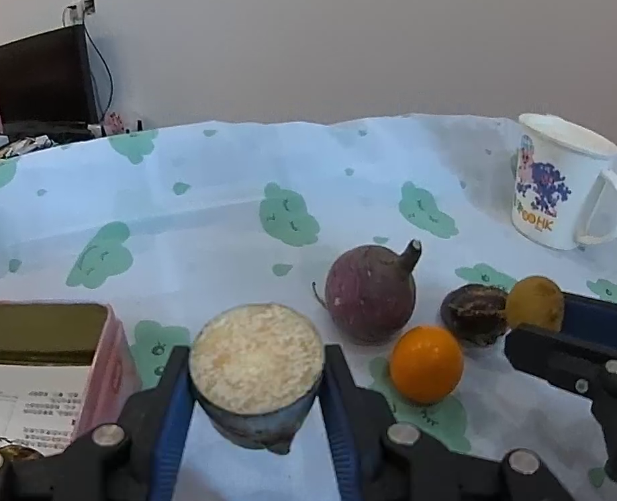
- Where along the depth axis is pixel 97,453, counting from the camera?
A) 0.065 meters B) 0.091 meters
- A
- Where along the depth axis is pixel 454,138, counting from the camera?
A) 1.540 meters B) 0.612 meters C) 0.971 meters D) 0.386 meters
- D
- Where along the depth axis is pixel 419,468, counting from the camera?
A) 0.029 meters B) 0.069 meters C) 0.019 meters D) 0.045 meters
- B
